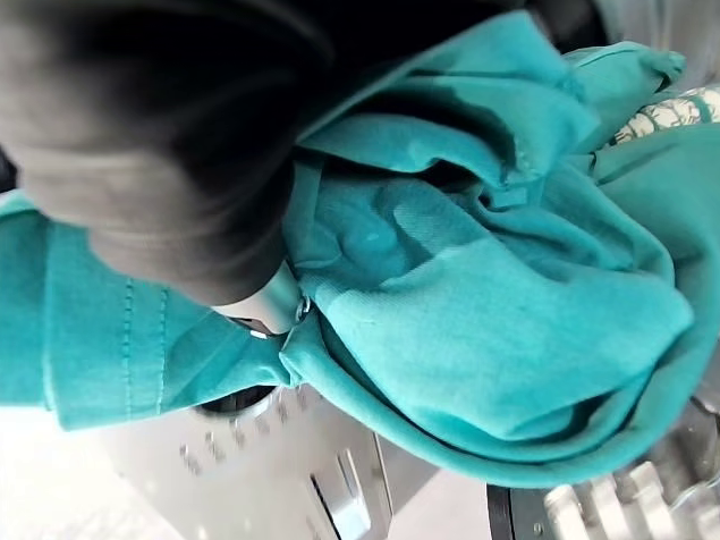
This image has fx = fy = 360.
The distance from the camera to the surface at (x=45, y=98) is 4 cm.
Comparing how far the surface at (x=179, y=460) and the surface at (x=135, y=289) are from the camera, the farther is the surface at (x=179, y=460).
The range from the camera to the surface at (x=284, y=168) is 8 cm.
